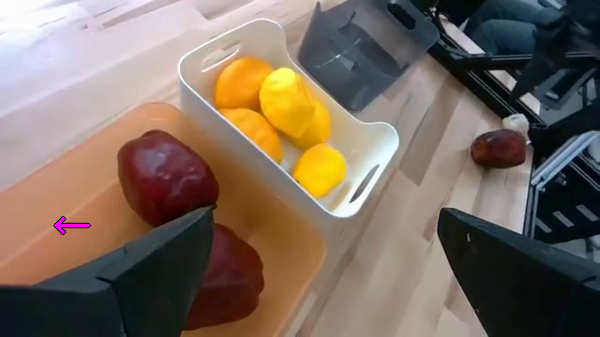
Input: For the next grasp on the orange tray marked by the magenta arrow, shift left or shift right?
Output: left
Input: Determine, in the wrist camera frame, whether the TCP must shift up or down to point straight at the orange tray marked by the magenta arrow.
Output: down
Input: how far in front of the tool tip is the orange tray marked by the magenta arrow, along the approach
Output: 10.8 centimetres
